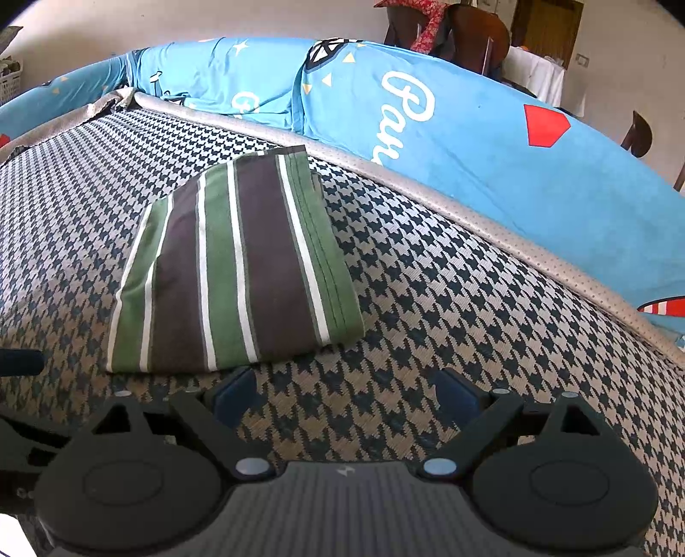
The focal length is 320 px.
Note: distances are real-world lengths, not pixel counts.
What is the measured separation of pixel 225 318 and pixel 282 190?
0.129 m

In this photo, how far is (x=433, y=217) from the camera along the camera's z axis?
0.341 meters

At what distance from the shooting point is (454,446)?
0.062m

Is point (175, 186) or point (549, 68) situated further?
point (549, 68)

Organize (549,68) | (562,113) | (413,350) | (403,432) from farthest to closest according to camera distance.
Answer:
1. (549,68)
2. (562,113)
3. (413,350)
4. (403,432)

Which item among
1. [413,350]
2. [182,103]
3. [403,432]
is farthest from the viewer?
[182,103]

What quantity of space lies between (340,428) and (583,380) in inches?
8.26

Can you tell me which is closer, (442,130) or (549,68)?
(442,130)

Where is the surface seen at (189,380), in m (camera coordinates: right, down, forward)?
(-0.104, 0.055, 0.190)

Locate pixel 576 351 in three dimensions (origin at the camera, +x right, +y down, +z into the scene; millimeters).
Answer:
(209, 49, 231)

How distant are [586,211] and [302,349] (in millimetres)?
342

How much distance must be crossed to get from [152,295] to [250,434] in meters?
0.129

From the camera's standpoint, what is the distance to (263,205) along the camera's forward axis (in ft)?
0.844

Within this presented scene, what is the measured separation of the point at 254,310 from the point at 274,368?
0.041 m

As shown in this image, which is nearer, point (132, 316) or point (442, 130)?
point (132, 316)

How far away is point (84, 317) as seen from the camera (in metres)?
0.205

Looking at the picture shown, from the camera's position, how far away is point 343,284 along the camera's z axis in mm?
212

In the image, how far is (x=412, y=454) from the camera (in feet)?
0.572

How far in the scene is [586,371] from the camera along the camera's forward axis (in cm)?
21.7

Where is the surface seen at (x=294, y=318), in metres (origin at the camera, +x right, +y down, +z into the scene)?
(-0.033, 0.014, 0.204)

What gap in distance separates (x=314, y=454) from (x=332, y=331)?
0.252 ft

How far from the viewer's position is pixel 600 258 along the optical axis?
0.936 ft

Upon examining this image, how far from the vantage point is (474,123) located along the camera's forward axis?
31.7 centimetres
